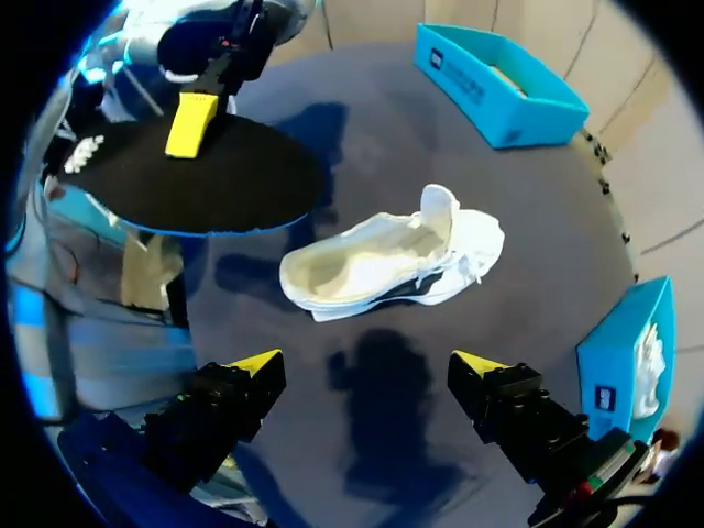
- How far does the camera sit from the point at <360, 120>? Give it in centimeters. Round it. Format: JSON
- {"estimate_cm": 39}
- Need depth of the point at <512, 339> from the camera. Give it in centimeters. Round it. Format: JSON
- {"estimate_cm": 29}
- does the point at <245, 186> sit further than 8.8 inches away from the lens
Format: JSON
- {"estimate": false}
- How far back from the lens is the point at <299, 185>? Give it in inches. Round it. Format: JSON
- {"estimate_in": 5}
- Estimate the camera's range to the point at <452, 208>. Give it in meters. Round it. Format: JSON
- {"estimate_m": 0.17}
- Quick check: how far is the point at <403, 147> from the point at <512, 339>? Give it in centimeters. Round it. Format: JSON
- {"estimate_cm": 37}
